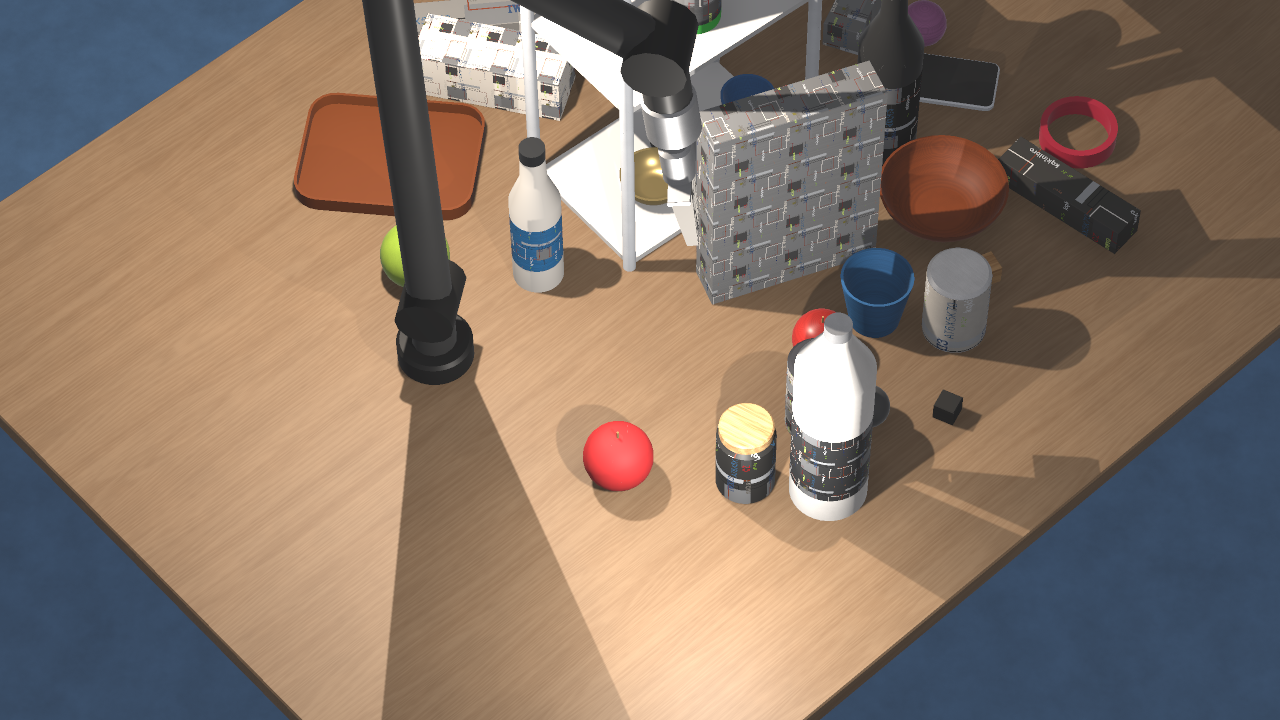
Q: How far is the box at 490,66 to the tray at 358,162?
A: In the real scene, the box at 490,66 and the tray at 358,162 are separated by 0.2 metres, point to point.
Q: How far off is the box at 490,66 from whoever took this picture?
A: The estimated depth of the box at 490,66 from the camera is 4.1 metres.
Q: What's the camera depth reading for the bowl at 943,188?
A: The picture puts the bowl at 943,188 at a depth of 4.1 metres.
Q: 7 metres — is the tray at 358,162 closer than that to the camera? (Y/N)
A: Y
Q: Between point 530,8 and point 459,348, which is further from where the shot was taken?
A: Given point 459,348 and point 530,8, the farther one from the lens is point 459,348.
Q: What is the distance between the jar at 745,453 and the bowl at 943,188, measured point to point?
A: Measured in 3D, the distance from the jar at 745,453 to the bowl at 943,188 is 0.5 metres.
